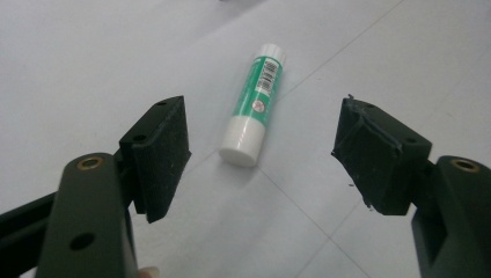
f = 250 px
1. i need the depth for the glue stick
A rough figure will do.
roughly 162 mm
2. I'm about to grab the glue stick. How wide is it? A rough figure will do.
roughly 22 mm
